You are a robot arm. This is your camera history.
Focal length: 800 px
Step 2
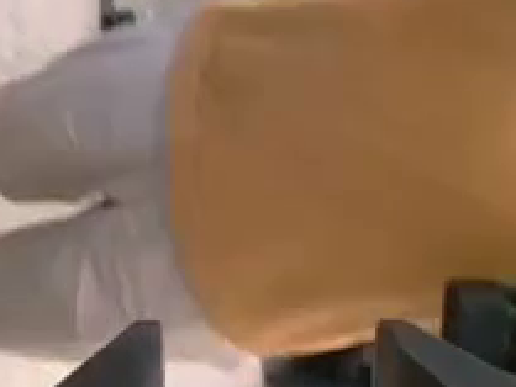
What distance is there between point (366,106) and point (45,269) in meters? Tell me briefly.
My estimate is 0.387 metres.
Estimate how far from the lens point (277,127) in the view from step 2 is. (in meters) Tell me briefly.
About 0.652 metres from the camera.
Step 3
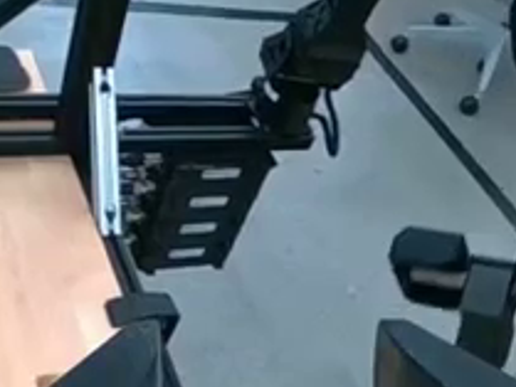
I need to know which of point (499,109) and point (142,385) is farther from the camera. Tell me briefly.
The farther one is point (499,109).
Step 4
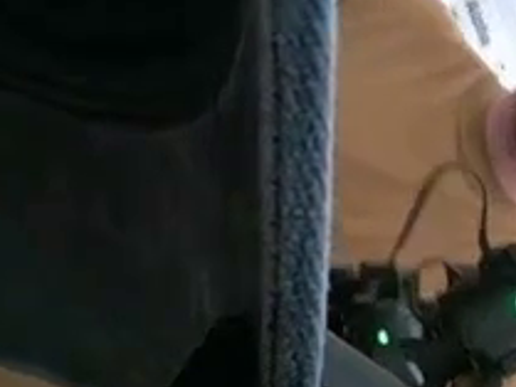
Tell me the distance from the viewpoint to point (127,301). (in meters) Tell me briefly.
The camera is 0.140 metres from point (127,301).
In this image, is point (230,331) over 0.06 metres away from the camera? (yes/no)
Yes
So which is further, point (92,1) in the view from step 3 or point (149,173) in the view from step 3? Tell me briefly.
That would be point (149,173) in the view from step 3.
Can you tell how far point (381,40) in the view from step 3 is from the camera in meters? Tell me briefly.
Somewhere near 3.199 metres.
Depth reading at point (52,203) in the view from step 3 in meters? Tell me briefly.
That's 0.735 metres.
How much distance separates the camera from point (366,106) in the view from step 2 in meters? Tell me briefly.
0.619 metres.
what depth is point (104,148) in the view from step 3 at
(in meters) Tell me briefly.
I'd estimate 0.726 metres.
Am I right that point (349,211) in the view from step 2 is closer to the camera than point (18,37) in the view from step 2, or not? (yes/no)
Yes
